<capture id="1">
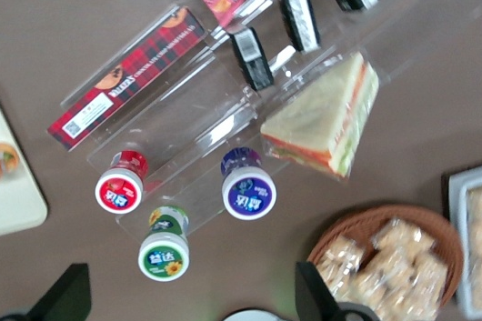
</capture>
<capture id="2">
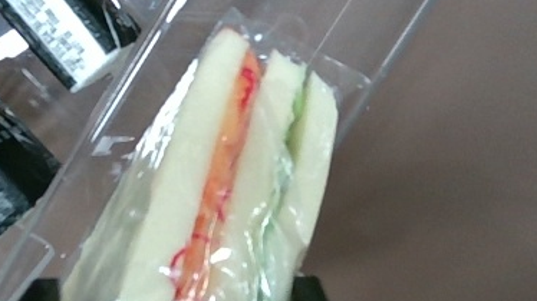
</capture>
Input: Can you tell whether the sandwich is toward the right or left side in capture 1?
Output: right
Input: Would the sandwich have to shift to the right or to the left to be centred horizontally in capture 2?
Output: right
